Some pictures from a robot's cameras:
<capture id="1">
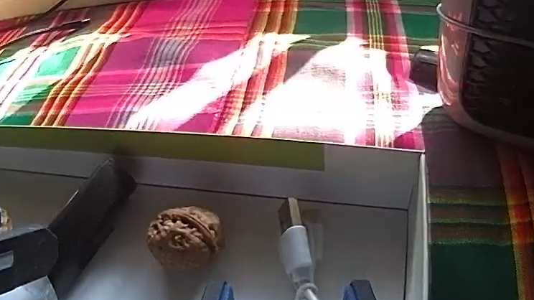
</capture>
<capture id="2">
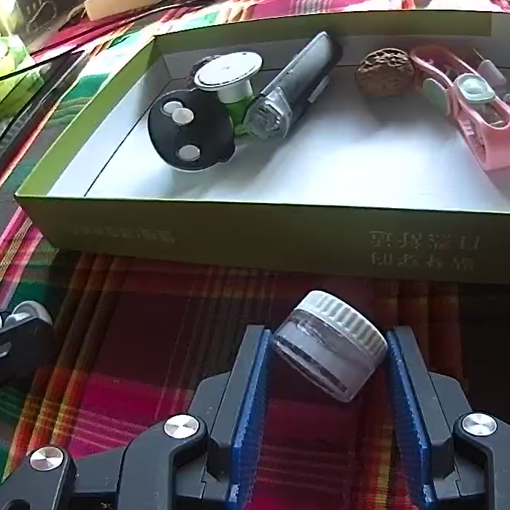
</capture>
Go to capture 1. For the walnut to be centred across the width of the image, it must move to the right.
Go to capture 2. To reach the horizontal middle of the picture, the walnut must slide left.
